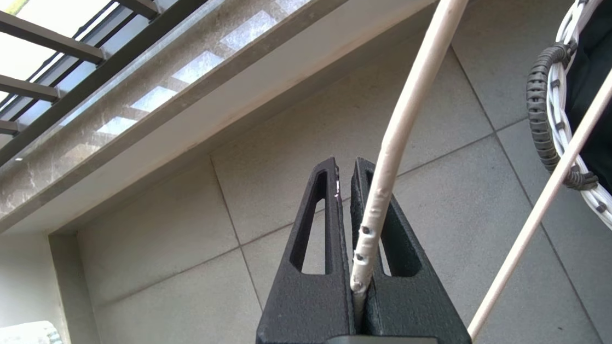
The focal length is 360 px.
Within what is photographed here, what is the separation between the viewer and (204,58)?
581 millimetres

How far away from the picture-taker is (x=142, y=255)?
3.298 ft

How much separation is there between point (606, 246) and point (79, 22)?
923 mm

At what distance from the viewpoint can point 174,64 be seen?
0.60m

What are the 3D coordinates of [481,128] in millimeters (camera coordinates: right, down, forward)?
(322, -80, 649)

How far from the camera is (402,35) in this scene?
0.70 meters

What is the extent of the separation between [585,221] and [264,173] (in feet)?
2.06

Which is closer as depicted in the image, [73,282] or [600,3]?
[600,3]

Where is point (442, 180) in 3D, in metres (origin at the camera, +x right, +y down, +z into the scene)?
(0.259, 0.017, 0.674)

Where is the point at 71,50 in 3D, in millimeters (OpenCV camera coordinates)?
(-348, -181, 539)

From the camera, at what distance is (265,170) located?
2.768 ft

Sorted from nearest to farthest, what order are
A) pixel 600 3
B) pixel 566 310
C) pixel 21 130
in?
pixel 600 3, pixel 566 310, pixel 21 130

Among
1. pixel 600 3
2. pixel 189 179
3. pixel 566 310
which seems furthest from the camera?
pixel 189 179

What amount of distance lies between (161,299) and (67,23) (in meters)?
0.71

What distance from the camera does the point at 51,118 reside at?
66.4 centimetres

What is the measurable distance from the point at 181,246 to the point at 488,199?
748 millimetres

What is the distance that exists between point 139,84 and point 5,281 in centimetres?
71.5

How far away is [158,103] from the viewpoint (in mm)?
622

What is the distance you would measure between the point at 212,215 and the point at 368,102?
476mm

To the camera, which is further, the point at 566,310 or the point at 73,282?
the point at 73,282

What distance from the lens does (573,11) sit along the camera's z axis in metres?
0.32

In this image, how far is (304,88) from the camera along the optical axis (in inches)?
29.90
